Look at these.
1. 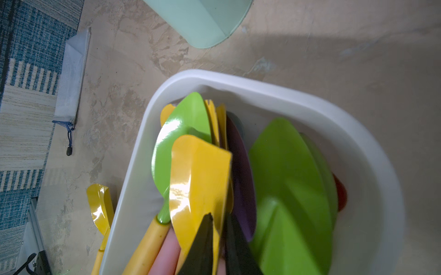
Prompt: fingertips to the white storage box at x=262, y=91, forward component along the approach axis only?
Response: 24mm or so.

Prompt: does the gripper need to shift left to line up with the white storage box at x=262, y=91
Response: Nope.

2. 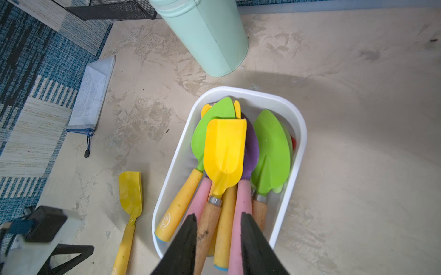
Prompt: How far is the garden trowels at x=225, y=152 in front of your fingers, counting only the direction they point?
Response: 124mm ahead.

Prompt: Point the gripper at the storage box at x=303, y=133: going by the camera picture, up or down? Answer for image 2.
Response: Up in the wrist-cam view.

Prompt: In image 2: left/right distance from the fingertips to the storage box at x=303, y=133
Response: 95mm to the right, more or less.

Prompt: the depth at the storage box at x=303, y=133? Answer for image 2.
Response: It's roughly 174mm from the lens.

